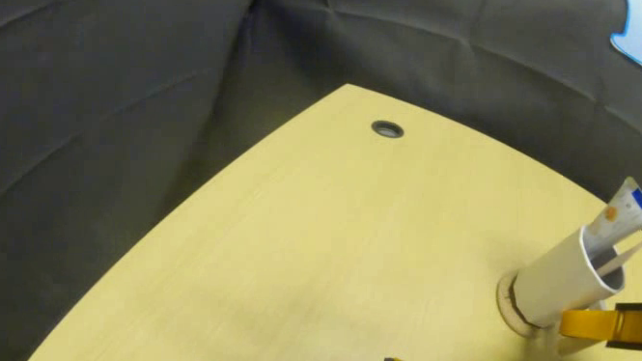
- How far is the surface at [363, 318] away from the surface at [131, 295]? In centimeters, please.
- 27.6 centimeters
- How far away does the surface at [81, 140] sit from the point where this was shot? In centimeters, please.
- Roughly 60.2 centimeters.
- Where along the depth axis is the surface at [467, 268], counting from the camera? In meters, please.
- Depth: 0.384 meters.
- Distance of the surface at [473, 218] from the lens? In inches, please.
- Roughly 18.7 inches from the viewpoint.
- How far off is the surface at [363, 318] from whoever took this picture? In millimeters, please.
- I'd say 306 millimeters.
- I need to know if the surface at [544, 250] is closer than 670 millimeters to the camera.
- Yes
